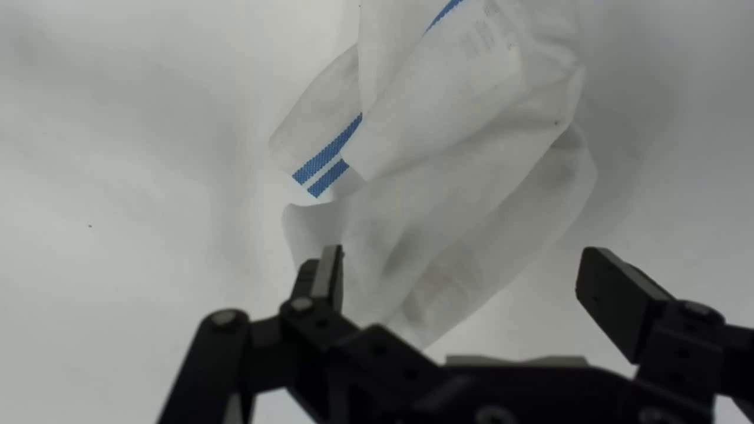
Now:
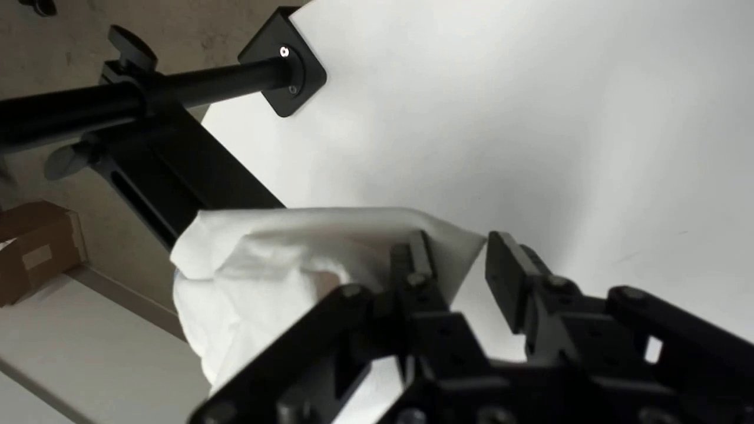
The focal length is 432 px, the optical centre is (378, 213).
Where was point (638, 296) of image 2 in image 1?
on the gripper
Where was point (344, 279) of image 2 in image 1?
moved
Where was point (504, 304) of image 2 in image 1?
on the gripper
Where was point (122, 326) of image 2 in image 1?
out of view
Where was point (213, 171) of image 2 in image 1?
out of view
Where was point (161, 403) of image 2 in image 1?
out of view
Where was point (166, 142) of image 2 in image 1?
out of view
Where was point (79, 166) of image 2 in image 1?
out of view
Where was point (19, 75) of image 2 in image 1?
out of view
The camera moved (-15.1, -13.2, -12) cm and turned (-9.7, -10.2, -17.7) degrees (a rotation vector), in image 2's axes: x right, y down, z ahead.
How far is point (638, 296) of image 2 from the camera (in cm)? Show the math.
Match in image 1: it moves with the camera, so can't triangulate
Depth ~ 12.0 cm
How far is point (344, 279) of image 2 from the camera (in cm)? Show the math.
Match in image 1: it moved, so can't triangulate
Depth ~ 15.5 cm
